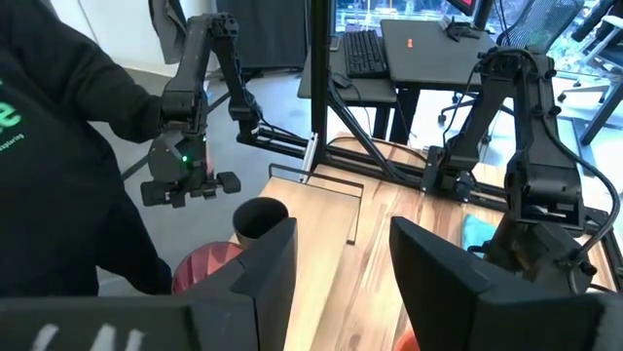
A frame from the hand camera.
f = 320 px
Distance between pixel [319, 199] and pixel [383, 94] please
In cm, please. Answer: 66.6
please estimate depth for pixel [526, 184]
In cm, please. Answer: 38.6
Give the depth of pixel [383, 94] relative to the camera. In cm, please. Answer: 115.9
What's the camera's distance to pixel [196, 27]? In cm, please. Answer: 61.0
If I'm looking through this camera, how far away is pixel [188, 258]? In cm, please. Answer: 35.4
